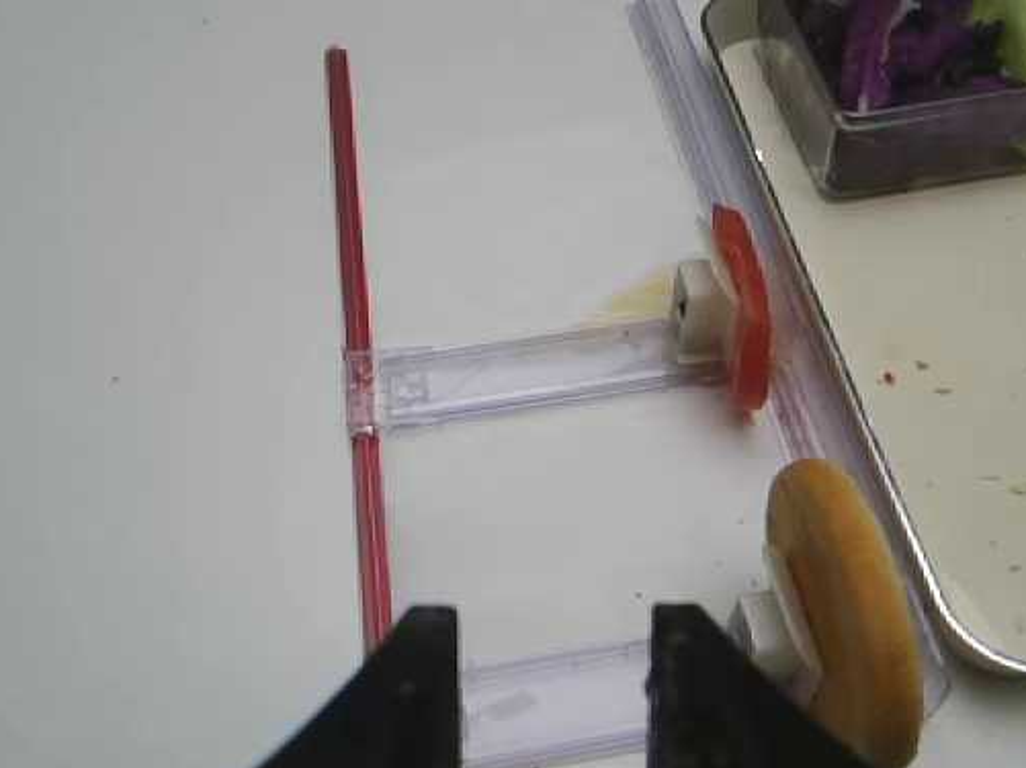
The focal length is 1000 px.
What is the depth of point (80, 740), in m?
0.335
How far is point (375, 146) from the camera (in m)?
0.491
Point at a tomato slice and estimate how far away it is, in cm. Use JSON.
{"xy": [742, 338], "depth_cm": 35.7}
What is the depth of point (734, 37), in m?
0.513
